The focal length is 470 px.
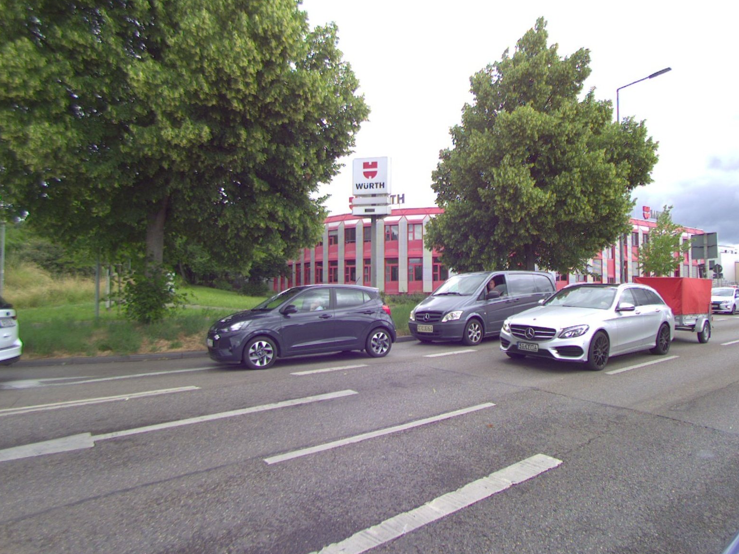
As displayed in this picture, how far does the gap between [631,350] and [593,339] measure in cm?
159

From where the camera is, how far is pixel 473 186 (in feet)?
62.9

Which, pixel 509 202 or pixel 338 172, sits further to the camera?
pixel 509 202

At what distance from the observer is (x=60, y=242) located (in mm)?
12065

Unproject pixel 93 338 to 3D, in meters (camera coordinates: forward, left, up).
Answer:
(11.09, 6.24, -1.35)

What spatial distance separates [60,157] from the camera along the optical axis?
366 inches

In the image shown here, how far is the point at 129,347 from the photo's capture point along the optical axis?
10368mm

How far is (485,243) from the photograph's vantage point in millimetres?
18636

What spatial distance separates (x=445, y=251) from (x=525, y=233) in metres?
4.80

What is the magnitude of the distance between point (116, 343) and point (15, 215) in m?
3.88

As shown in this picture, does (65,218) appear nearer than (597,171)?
Yes

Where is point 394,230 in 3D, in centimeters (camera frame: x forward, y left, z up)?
(4347, -234, 414)

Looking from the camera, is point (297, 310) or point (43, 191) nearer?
point (297, 310)

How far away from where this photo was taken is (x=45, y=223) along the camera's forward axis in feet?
40.7

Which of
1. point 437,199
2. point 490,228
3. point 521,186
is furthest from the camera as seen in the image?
point 437,199

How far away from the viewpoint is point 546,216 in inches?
666

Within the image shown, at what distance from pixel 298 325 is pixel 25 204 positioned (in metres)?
7.51

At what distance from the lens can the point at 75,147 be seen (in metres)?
9.99

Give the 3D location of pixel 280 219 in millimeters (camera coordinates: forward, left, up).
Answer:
(11937, 2205, 1379)

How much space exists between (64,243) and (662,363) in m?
13.7

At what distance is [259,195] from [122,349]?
446 centimetres

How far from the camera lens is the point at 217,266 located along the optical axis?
1496 centimetres

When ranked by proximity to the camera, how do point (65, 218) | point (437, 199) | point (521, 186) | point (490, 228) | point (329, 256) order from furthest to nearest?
point (329, 256)
point (437, 199)
point (490, 228)
point (521, 186)
point (65, 218)
